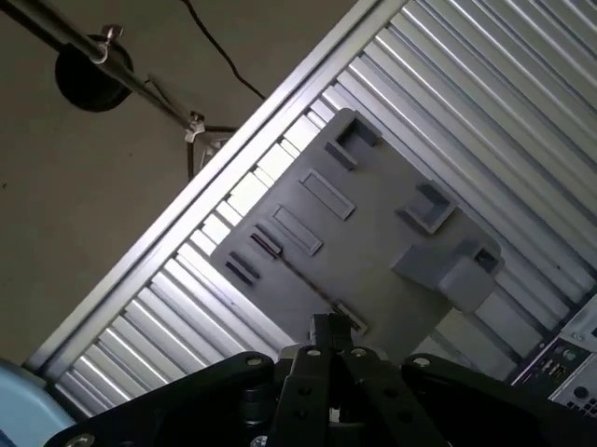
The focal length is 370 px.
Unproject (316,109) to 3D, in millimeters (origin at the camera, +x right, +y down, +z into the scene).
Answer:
(17, -119, 370)

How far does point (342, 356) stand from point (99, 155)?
3.992 ft

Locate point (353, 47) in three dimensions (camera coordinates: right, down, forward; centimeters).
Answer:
(5.4, -18.2, 36.9)

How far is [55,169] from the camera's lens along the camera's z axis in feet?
3.692

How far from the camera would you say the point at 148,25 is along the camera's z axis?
1.131m

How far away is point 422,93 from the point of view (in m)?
0.369

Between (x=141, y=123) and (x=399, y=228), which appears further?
(x=141, y=123)

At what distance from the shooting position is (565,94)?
1.210 ft

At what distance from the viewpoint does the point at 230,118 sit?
1138 mm

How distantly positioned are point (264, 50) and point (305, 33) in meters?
0.138

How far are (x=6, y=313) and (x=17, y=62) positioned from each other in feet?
2.547

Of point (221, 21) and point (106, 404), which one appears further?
point (221, 21)

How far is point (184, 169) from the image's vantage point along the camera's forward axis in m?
1.132

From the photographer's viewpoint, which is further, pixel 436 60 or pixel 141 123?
pixel 141 123

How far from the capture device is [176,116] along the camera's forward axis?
2.335 feet

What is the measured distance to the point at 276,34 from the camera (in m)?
1.134

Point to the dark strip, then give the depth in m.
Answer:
(308,284), 0.362 m

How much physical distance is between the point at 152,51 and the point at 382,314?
1.130 meters
